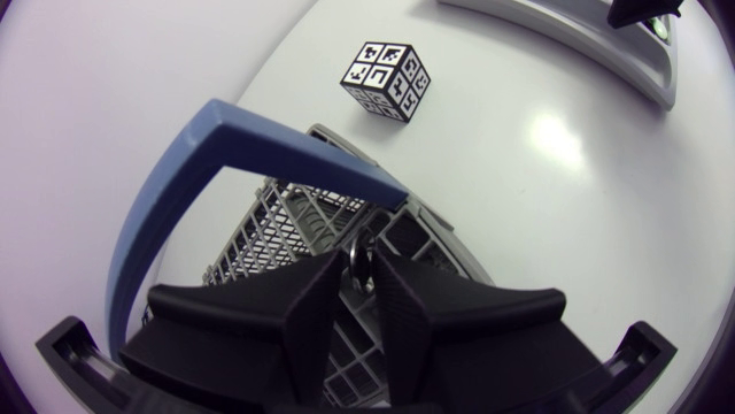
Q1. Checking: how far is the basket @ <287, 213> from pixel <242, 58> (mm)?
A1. 487 millimeters

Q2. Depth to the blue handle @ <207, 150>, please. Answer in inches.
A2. 2.1 inches

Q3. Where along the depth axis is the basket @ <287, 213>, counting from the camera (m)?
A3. 0.150 meters

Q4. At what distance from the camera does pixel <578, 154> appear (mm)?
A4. 164 millimeters

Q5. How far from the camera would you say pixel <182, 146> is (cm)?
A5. 5.3 centimeters

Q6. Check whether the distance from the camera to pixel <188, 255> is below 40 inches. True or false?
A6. True

